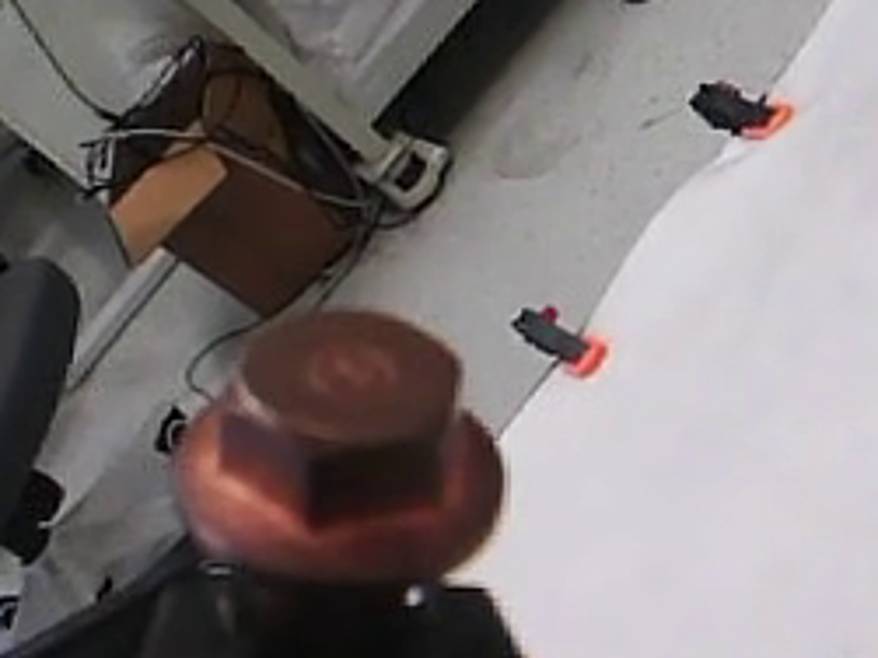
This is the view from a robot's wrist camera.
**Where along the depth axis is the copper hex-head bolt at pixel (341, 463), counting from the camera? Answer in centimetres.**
approx. 9.2 cm

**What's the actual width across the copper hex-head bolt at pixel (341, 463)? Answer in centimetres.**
approx. 1.8 cm

